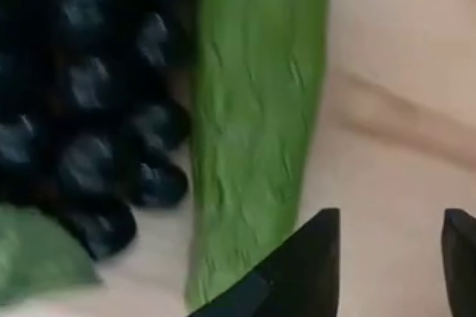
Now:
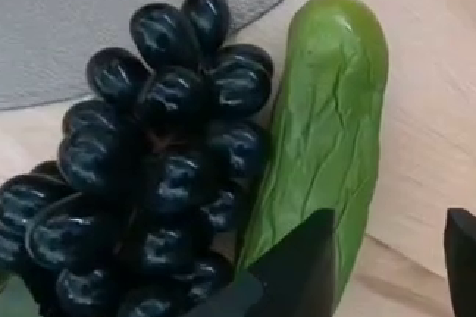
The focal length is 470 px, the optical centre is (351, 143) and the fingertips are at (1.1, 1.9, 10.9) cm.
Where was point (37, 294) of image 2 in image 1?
out of view
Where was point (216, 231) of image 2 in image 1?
[157, 68]
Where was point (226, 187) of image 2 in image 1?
[153, 9]
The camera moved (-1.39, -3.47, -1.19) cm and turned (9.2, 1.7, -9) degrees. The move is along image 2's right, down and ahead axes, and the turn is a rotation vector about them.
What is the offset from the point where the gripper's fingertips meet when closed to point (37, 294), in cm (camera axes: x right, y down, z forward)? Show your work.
In image 1: out of view, so can't triangulate
Estimated depth ≈ 12.5 cm
Right of the camera ≈ -8.5 cm
Down from the camera ≈ 4.1 cm
From the fingertips = (right, down, depth) - fingertips = (-8.5, 4.1, 12.5) - (1.1, 1.9, 10.9) = (-9.6, 2.2, 1.6) cm
If I closed now, would that point be between the fingertips? no
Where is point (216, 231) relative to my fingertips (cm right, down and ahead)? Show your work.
In image 1: (157, 68)
Lens distortion: small
With the camera's turn undone = (157, 68) rotated by (-9.2, -1.7, 9) degrees = (152, 113)
Disparity in y = 113 - 231 = -118 px
Pixels from centre = 113 - 143 = -30 px
Depth = (focal length × move down - pixels from centre × move ahead) / disparity = (470 × (-3.47) - (-30) × (-1.19)) / (-118) = (-1630.9 - 35.7) / (-118) = -1666.6 / (-118) = 14.1 cm
Right of the camera = (x - centre x) × depth / focal length = (216 - 351) × 14.1 / 470 = -4.0 cm
Down from the camera = (y - centre y) × depth / focal length = (231 - 143) × 14.1 / 470 = 2.6 cm
From the fingertips = (right, down, depth) - fingertips = (-4.0, 2.6, 14.1) - (1.1, 1.9, 10.9) = (-5.1, 0.7, 3.2) cm
If I closed now, would that point be between the fingertips? no
